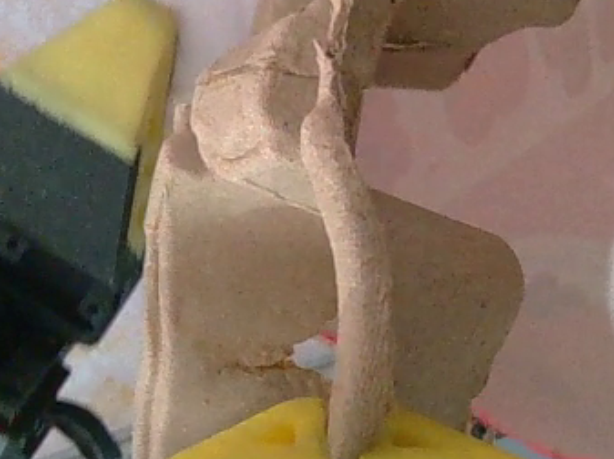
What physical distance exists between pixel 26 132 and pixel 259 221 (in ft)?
0.28

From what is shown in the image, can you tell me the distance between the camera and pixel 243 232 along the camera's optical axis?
0.11 meters

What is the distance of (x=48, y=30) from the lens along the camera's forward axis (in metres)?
0.55

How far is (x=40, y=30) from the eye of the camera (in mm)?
545

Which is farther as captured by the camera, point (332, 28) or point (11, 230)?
point (11, 230)

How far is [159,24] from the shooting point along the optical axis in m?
0.17

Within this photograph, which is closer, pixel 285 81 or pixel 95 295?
pixel 285 81

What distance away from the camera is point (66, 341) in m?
0.19

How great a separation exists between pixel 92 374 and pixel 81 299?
463 mm

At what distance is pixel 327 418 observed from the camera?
0.284 ft

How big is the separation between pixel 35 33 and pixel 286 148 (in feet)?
1.68

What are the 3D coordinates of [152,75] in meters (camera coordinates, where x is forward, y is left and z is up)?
(0.170, 0.037, 0.037)

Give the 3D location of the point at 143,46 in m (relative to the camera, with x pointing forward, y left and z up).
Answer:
(0.171, 0.039, 0.044)

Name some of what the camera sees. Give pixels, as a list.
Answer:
- carrier (367, 86)

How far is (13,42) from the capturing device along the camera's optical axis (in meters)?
0.54

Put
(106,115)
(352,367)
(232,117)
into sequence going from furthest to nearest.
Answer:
(106,115) > (232,117) > (352,367)

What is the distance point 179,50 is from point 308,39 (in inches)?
3.67

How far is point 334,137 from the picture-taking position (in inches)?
3.39
